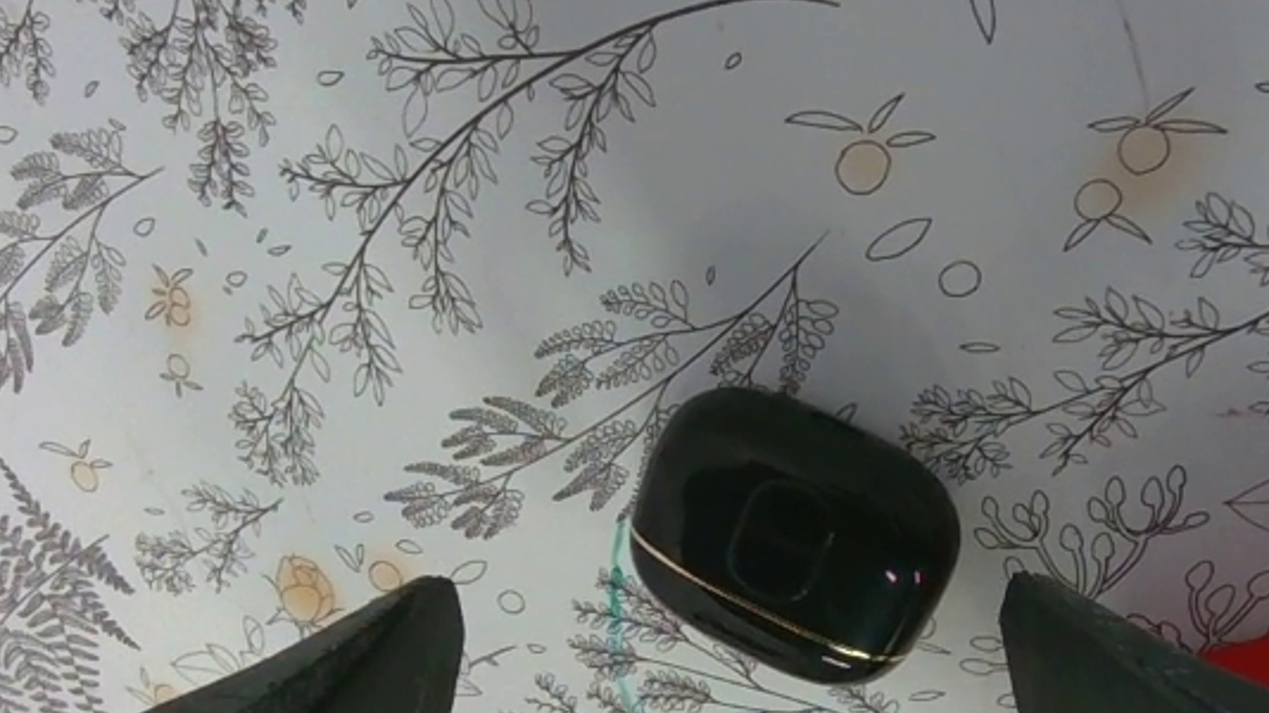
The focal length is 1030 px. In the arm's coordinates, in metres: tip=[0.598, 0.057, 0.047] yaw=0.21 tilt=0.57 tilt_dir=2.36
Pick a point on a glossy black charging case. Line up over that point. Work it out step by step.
Glossy black charging case: at (792, 528)
Going straight down, the gripper lands at: (767, 550)
Gap right in the picture ≈ 0.004 m
Gap up in the picture ≈ 0.004 m
Picture right, in the arm's axes = (cos(yaw), sin(yaw)) = (cos(0.21), sin(0.21)) = (0.978, 0.208)
Picture up, in the arm's axes = (-sin(yaw), cos(yaw)) = (-0.208, 0.978)
Move = gap right * picture right + gap up * picture up = 0.004 * (0.978, 0.208) + 0.004 * (-0.208, 0.978) = (0.003, 0.005) m
New position = tip + move = (0.598, 0.057) + (0.003, 0.005) = (0.601, 0.062) m
Distance to move = sqrt(0.003^2 + 0.005^2) = 0.006 m
Lined up already (within 0.02 m)? 0.006 < 0.02, so yes
